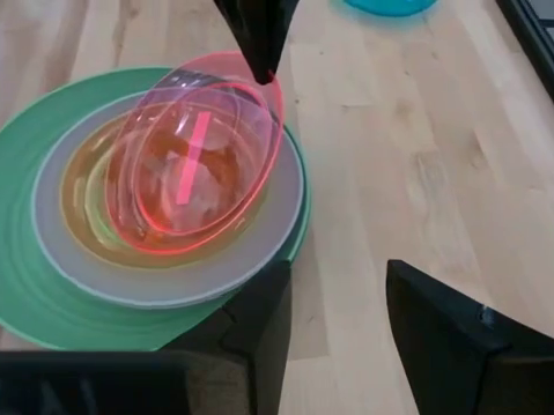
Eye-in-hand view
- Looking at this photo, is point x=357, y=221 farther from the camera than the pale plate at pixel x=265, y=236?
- Yep
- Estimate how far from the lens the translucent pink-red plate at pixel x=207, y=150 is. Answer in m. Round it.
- Depth: 0.32 metres.
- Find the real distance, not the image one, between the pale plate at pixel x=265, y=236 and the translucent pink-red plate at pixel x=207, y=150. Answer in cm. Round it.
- It's about 10 centimetres.
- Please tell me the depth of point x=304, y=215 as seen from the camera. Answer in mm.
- The camera is 283 millimetres from point x=304, y=215.
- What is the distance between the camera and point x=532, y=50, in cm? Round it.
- Roughly 44 centimetres.
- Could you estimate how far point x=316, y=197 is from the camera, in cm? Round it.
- Estimated at 34 centimetres.
